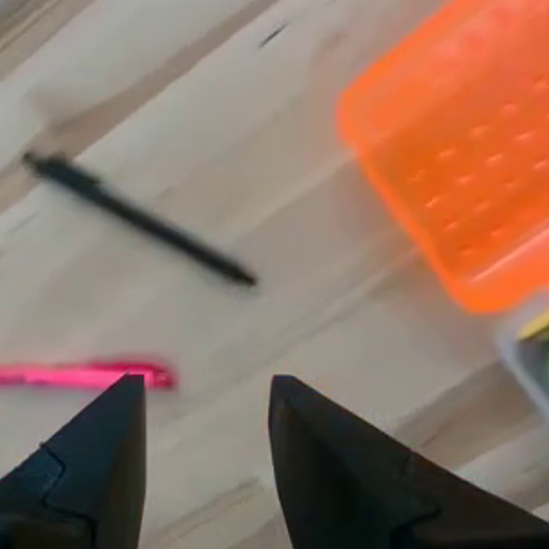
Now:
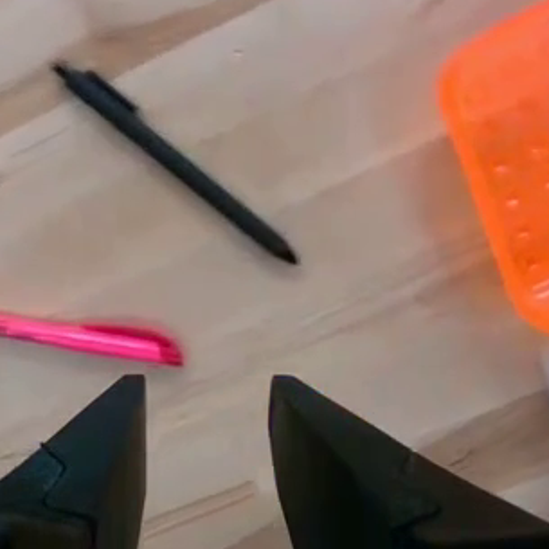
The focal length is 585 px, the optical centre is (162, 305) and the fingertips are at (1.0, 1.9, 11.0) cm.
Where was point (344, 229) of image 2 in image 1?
[292, 248]
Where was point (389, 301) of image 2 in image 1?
[343, 304]
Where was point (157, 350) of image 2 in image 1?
[153, 377]
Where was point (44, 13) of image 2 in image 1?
[9, 115]
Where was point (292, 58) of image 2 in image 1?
[219, 113]
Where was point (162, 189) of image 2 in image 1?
[131, 241]
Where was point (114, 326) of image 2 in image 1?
[113, 363]
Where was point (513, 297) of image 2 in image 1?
[446, 285]
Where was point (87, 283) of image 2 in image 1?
[85, 330]
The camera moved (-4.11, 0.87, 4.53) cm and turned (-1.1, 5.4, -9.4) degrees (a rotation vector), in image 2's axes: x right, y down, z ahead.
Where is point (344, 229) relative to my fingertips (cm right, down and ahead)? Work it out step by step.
Same point in image 1: (292, 248)
Lens distortion: small
Corrected for the turn = (292, 248) rotated by (1.1, -5.4, 9.4) degrees = (244, 255)
Parallax in x = 244 - 344 = -100 px
Pixels from centre = 244 - 162 = 82 px
Depth = (focal length * move right - pixels from centre * move ahead) / parallax = (585 * (-4.11) - 82 * 4.53) / (-100) = (-2404.35 - 371.46) / (-100) = -2775.81 / (-100) = 27.8 cm
Right of the camera = (x - centre x) * depth / focal length = (344 - 162) * 27.8 / 585 = 8.6 cm
Down from the camera = (y - centre y) * depth / focal length = (229 - 305) * 27.8 / 585 = -3.6 cm
Offset = (right, down, depth) - fingertips = (8.6, -3.6, 27.8) - (1.0, 1.9, 11.0) = (7.6, -5.5, 16.8) cm
Would the fingertips close on that exact spot? no
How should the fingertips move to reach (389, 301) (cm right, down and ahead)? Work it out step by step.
Same point in image 1: (343, 304)
Lens distortion: small
Corrected for the turn = (343, 304) rotated by (1.1, -5.4, 9.4) degrees = (283, 317)
Parallax in x = 283 - 389 = -106 px
Pixels from centre = 283 - 162 = 121 px
Depth = (focal length * move right - pixels from centre * move ahead) / parallax = (585 * (-4.11) - 121 * 4.53) / (-106) = (-2404.35 - 548.13) / (-106) = -2952.48 / (-106) = 27.9 cm
Right of the camera = (x - centre x) * depth / focal length = (389 - 162) * 27.9 / 585 = 10.8 cm
Down from the camera = (y - centre y) * depth / focal length = (301 - 305) * 27.9 / 585 = -0.2 cm
Offset = (right, down, depth) - fingertips = (10.8, -0.2, 27.9) - (1.0, 1.9, 11.0) = (9.8, -2.1, 16.9) cm
Would the fingertips close on that exact spot? no
